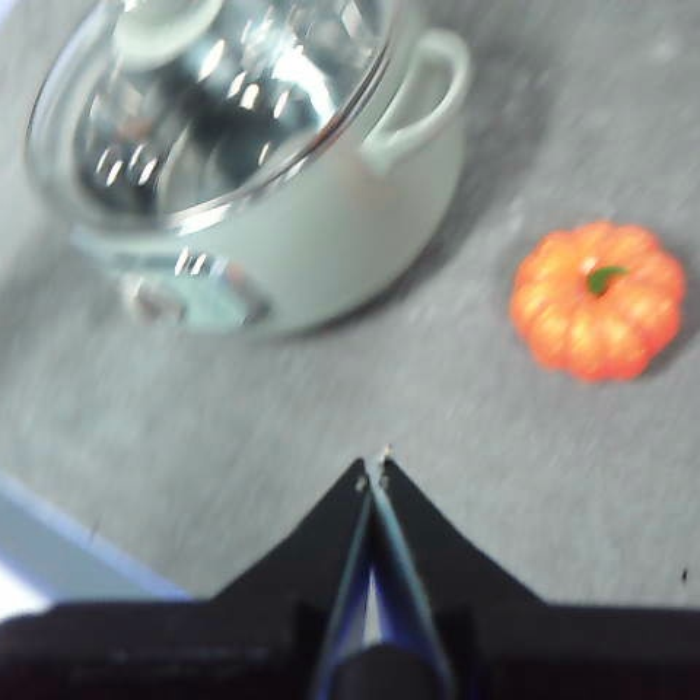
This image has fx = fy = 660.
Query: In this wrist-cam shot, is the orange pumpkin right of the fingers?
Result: Yep.
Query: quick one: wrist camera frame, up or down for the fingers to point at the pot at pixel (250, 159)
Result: up
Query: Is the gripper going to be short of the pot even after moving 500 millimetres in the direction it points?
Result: Nope.
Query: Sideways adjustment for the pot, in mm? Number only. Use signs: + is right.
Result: -92
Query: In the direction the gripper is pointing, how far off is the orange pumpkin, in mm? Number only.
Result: 192
